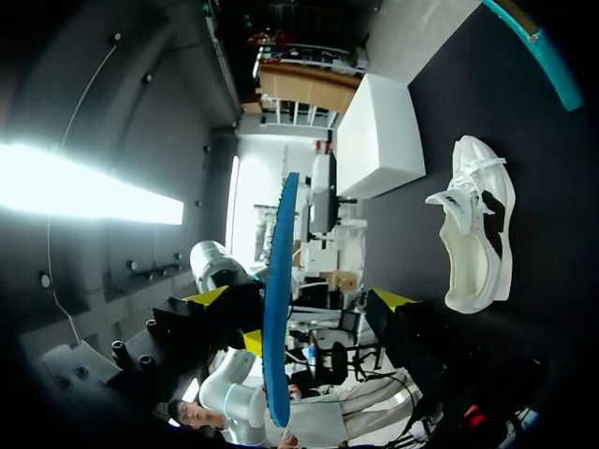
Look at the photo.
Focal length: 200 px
How far does the surface at [406, 81] lie from the point of view of this shot? Use a full sentence.

The distance between the lens and the surface at [406, 81] is 1.42 m.

Give me the direct distance from the surface at [172, 292] to the surface at [465, 207]. Use a full sentence.

As the crow flies, the surface at [172, 292] to the surface at [465, 207] is 3.67 m.

I need to know if the surface at [233, 199] is closer than 9.3 m to the camera. Yes or no?

Yes.

In terms of distance to the camera, which is greater: the surface at [172, 292] or the surface at [398, 155]? Use a full sentence.

Of the two, the surface at [172, 292] and the surface at [398, 155], the farther is the surface at [172, 292].

How far is the surface at [168, 245] from where the picture was taken? Use a full sentence.

As far as I can tell, the surface at [168, 245] is 3.13 m from the camera.

Could you estimate how far the surface at [465, 207] is from the camera? Use a full sentence.

The camera sees the surface at [465, 207] at a depth of 0.19 m.

how far away is the surface at [406, 81] from the surface at [233, 199]
Use a full sentence.

Between the surface at [233, 199] and the surface at [406, 81], the distance is 4.27 m.

